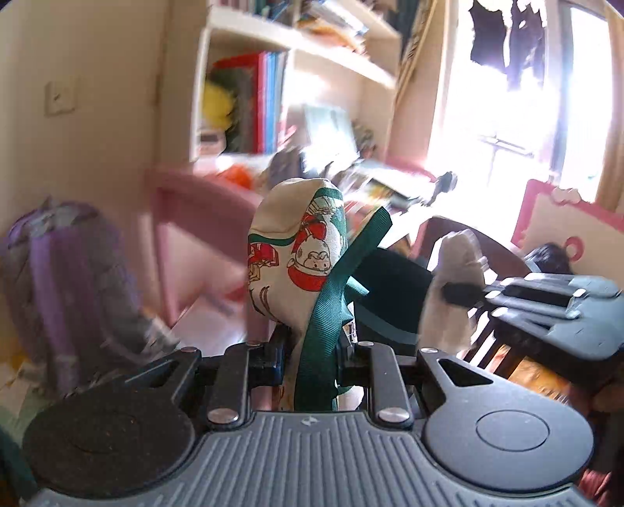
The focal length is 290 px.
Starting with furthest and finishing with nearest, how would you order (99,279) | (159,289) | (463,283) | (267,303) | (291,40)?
(159,289), (291,40), (99,279), (463,283), (267,303)

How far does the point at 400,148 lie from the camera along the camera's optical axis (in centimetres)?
141.8

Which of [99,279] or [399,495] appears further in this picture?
[99,279]

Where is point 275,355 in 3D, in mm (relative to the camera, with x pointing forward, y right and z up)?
(100, -12, -34)

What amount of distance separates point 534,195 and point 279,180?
1.172 m

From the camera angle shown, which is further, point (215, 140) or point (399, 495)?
point (215, 140)

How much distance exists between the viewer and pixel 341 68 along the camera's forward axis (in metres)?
1.134

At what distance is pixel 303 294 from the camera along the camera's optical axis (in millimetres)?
115

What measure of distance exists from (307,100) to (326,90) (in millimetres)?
139

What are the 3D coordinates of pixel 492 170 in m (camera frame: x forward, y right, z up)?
(2.456, 1.843, 0.903)

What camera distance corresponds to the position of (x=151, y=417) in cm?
5.3

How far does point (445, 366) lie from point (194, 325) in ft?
3.057

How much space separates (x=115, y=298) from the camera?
57.7 cm

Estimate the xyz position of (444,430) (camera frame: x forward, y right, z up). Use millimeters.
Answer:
(51, 29, -37)

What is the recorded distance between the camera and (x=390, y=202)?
0.773m

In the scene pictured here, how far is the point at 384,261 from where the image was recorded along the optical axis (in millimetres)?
539

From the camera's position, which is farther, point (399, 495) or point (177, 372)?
point (177, 372)

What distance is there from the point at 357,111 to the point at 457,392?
5.105 feet

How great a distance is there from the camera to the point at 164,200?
70.8 centimetres

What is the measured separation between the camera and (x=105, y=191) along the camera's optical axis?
0.626 meters

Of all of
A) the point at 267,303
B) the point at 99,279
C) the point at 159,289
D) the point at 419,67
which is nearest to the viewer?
the point at 267,303

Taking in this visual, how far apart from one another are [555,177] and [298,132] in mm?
1285

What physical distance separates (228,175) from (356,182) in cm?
30.9
